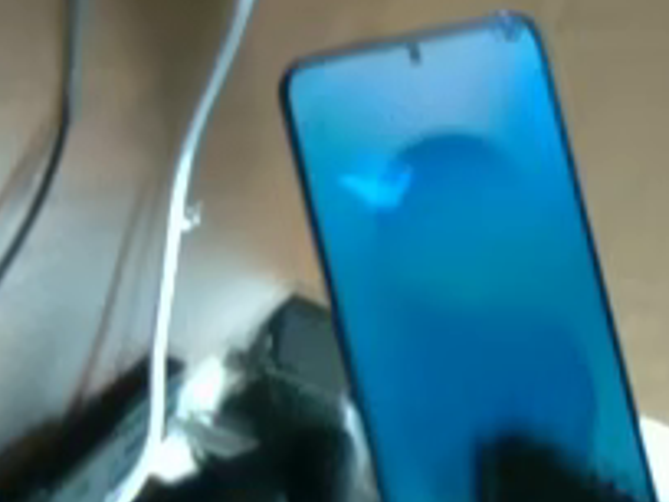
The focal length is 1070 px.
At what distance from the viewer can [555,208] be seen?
286 mm

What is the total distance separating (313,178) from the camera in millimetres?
273

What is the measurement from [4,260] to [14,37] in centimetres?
10.9

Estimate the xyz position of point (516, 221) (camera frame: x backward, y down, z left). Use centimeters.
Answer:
(-28.4, -0.8, -4.9)

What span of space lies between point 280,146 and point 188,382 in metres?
0.193

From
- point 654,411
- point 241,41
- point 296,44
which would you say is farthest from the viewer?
point 654,411

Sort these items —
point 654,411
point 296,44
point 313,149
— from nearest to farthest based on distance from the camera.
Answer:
point 313,149, point 296,44, point 654,411

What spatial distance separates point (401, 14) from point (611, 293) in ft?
1.102

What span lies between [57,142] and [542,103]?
0.957ft

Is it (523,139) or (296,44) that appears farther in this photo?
(296,44)

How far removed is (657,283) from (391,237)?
77.1 centimetres

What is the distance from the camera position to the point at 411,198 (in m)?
0.278

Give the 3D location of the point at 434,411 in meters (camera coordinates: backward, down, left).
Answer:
(-0.280, 0.041, -0.027)

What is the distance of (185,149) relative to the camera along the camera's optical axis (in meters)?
0.643

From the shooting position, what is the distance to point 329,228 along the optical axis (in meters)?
0.274

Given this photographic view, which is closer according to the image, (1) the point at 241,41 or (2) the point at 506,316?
(2) the point at 506,316

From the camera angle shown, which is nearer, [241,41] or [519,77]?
[519,77]

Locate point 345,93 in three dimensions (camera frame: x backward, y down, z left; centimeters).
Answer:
(-27.5, -4.1, -0.4)

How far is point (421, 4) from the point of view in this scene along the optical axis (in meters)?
1.003

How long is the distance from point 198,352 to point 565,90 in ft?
1.347

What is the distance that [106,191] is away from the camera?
0.584 metres

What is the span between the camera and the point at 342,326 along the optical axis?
10.89 inches

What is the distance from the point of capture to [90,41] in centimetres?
50.2
